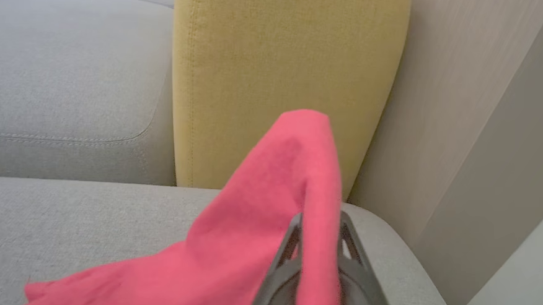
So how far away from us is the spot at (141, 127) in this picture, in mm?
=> 548
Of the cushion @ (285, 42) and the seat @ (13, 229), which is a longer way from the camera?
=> cushion
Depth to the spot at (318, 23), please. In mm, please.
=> 389
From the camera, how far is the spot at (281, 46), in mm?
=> 395
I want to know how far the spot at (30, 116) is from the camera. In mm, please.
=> 487
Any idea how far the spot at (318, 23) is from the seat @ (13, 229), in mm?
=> 366
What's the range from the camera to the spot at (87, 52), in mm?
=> 695
